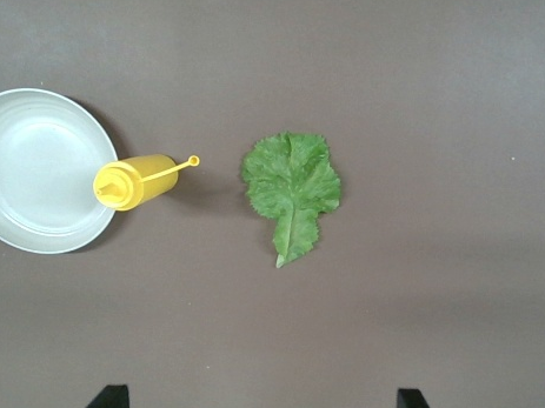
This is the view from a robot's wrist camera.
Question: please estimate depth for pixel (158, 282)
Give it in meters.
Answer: About 0.607 meters.

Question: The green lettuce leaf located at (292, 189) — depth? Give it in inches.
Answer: Maybe 22.0 inches.

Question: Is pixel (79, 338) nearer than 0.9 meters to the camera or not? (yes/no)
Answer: yes

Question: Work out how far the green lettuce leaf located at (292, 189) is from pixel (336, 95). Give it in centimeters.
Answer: About 12.5 centimeters apart.

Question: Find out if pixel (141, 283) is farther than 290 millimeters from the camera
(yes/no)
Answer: yes

